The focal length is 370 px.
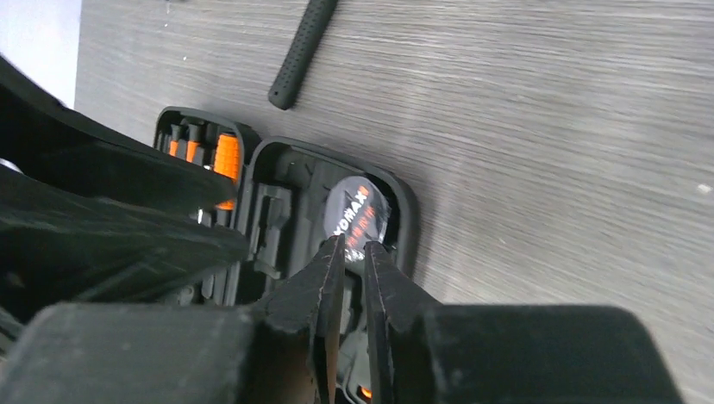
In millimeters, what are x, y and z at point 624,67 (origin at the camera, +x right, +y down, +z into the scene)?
(130, -65, 178)

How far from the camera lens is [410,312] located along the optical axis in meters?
0.075

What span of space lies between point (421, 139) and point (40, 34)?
0.641m

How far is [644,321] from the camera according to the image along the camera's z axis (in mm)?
178

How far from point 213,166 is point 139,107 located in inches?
7.61

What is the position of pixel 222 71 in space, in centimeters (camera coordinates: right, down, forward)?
(-13.0, -12.5, 35.8)

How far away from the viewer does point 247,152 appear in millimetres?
296

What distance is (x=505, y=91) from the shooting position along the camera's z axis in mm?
211

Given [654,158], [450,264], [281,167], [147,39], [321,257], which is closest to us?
[321,257]

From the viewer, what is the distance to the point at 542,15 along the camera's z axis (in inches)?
7.79

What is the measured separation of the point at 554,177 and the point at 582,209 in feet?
0.070

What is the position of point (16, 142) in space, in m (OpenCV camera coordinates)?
(-0.132, -0.023, 0.144)

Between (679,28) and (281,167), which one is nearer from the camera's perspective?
(679,28)

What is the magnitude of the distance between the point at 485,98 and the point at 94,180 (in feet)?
0.673

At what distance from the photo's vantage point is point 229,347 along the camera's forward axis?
0.032 meters

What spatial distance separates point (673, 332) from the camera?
0.564ft

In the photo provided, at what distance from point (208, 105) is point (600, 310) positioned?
394 millimetres

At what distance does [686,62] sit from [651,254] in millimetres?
89

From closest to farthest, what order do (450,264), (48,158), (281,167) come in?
(48,158)
(450,264)
(281,167)

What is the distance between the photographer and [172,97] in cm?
41.1

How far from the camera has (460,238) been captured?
0.230 metres

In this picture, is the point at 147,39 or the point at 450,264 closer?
the point at 450,264

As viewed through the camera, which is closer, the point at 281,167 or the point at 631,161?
the point at 631,161
